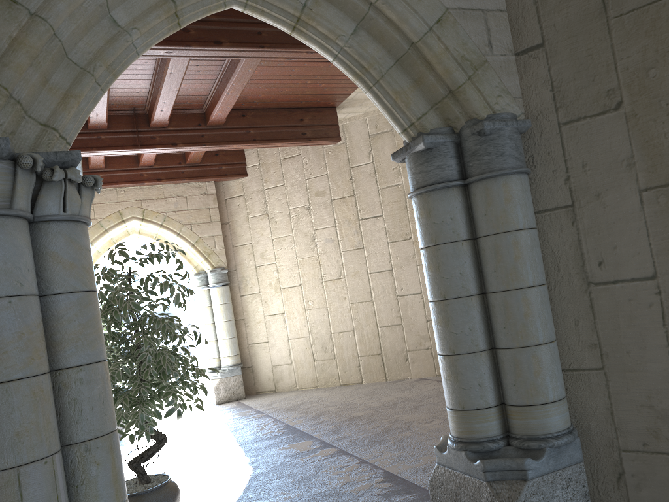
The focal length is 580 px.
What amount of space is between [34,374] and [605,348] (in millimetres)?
2075

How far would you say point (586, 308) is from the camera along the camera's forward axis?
238 centimetres

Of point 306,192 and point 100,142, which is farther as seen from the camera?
point 306,192

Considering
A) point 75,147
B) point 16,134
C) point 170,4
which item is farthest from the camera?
point 75,147

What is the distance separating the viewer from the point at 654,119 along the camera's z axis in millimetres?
2184

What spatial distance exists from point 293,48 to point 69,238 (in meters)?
2.81

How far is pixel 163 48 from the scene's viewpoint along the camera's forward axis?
12.5 feet

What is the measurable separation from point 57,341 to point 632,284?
2.09 m

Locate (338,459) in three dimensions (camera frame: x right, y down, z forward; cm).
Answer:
(3, 129, 410)

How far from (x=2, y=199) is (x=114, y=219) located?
5914 millimetres

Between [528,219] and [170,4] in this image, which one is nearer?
[170,4]

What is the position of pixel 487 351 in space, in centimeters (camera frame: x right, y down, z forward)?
(63, 31, 239)

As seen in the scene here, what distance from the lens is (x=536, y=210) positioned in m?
2.48

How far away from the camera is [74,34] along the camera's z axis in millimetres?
1854

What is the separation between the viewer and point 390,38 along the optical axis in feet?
7.56

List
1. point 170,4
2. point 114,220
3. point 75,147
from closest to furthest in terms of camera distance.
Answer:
point 170,4
point 75,147
point 114,220

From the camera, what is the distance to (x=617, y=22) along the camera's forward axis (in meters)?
2.24

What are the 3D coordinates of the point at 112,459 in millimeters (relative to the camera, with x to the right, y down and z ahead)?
(-712, 580, 1853)

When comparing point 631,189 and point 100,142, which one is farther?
point 100,142

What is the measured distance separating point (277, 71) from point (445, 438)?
4.02 meters

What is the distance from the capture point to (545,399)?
2.29 m

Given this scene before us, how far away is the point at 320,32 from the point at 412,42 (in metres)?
0.37

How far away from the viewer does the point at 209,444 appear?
5.25m
